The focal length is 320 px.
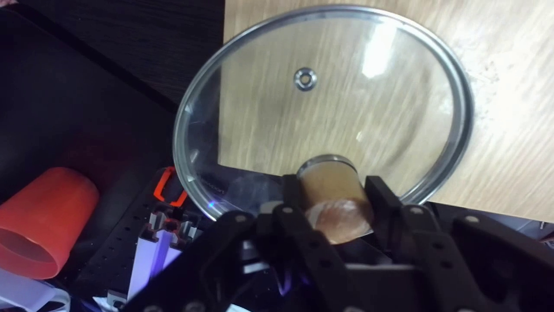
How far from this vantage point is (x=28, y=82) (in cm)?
26.2

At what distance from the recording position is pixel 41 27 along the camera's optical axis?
0.763 feet

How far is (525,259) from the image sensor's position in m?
0.10

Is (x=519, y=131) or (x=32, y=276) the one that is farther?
(x=32, y=276)

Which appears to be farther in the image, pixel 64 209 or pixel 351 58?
pixel 64 209

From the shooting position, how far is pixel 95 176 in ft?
1.04

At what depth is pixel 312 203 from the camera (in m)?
0.15

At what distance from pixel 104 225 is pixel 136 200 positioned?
70mm

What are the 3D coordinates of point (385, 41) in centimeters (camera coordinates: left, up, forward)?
(-6.4, 6.8, 18.7)

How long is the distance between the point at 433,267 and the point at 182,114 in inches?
6.31

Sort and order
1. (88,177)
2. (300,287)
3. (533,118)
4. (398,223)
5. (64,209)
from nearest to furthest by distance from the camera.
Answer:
(300,287), (398,223), (533,118), (64,209), (88,177)

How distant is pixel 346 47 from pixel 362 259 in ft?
0.79

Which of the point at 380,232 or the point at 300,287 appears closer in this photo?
the point at 300,287

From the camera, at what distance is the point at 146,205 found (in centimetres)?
32.3

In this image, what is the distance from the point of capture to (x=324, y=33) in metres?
0.19

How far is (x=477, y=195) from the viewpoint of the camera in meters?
0.25

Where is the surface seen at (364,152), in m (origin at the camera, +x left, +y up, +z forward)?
(-0.064, 0.004, 0.233)

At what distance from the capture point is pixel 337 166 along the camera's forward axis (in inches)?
6.72

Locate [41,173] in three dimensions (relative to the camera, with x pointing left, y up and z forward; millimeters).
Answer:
(238, -16, 321)

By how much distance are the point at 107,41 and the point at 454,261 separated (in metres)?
1.14

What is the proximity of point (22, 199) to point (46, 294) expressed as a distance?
17.6cm

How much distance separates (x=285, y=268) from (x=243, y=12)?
14.8 cm

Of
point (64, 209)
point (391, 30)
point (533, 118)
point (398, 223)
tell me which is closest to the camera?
point (398, 223)
